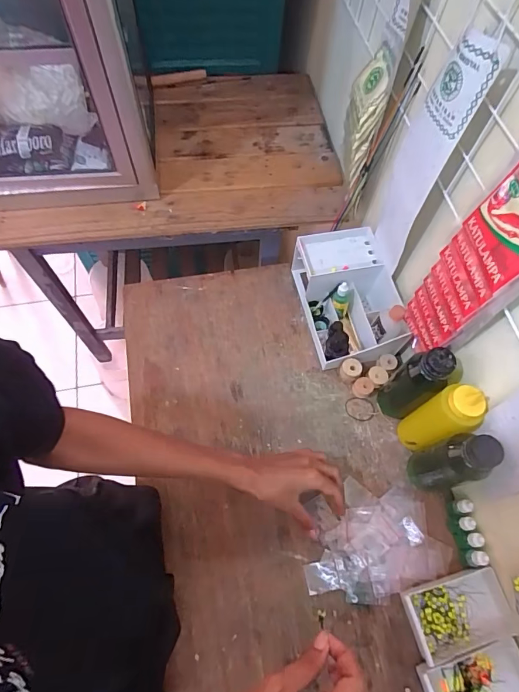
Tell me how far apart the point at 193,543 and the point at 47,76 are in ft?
2.620

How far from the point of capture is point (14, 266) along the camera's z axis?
1553 millimetres

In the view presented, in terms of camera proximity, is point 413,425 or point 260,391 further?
point 260,391

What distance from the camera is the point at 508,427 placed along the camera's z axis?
1.609 feet

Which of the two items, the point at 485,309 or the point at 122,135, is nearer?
the point at 485,309

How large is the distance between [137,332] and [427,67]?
2.003 ft

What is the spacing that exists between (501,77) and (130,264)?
1265 millimetres

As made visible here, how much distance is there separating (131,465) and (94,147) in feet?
1.902

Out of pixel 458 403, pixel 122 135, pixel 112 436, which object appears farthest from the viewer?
pixel 122 135

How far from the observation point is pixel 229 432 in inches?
26.79

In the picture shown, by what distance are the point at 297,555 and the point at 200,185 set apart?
0.681m

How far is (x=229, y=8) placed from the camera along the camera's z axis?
0.880m

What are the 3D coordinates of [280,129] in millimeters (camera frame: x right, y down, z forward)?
(45, -469, 874)

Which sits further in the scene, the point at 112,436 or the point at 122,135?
the point at 122,135

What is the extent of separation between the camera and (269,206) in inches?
30.99

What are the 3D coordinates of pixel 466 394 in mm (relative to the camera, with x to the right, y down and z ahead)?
(271, 64, 528)

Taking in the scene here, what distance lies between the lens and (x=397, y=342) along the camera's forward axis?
67.8 centimetres

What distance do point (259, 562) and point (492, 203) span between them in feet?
1.844

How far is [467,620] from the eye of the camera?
1.878 feet

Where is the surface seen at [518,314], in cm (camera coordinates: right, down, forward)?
(29.6, -3.7, 46.3)

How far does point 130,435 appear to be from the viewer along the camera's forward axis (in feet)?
1.551

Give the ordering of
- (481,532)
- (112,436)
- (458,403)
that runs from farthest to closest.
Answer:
(481,532)
(458,403)
(112,436)

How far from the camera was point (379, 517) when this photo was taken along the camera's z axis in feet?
2.034
